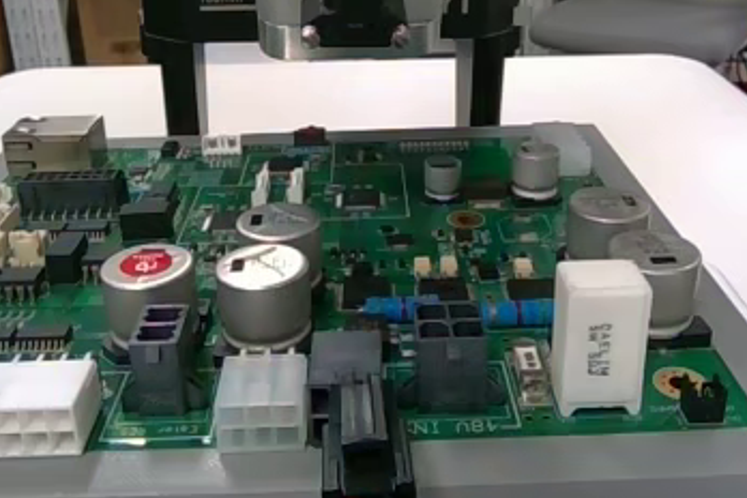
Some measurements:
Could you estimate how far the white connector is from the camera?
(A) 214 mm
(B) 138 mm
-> (B)
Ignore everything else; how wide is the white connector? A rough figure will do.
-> 16 mm.
